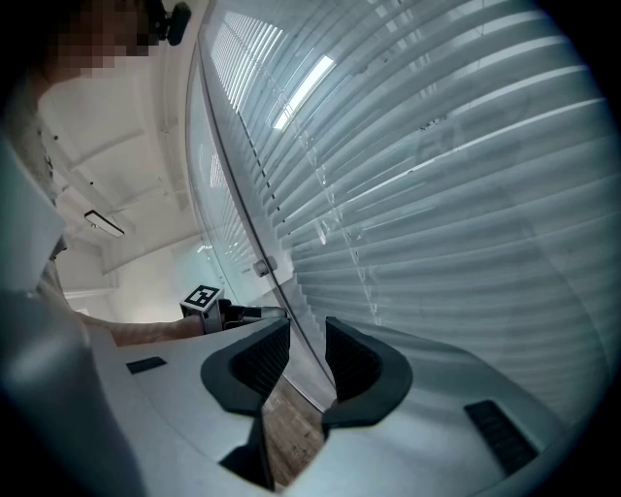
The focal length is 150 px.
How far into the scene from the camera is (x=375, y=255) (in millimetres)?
146

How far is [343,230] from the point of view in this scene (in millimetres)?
165

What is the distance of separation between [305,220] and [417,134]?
16.2 centimetres

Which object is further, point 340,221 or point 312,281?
point 312,281

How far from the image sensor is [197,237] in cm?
199.1

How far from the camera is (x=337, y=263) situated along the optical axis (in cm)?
19.1

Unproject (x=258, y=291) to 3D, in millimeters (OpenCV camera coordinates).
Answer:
(-185, 166, 503)

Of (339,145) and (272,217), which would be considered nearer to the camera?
(339,145)

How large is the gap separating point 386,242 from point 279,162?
0.603 ft

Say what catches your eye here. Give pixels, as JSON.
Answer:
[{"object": "blinds", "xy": [466, 195]}]

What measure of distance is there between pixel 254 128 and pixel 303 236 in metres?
0.215

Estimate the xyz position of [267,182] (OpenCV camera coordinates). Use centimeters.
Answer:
(-7.5, -11.2, 24.2)

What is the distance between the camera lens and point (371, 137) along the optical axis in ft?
0.342

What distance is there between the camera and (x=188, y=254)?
1.927 metres

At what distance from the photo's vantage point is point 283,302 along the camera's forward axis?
0.280 m

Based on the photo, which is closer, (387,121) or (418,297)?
(387,121)

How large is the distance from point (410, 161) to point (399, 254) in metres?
0.081

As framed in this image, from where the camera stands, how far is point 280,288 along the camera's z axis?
276mm
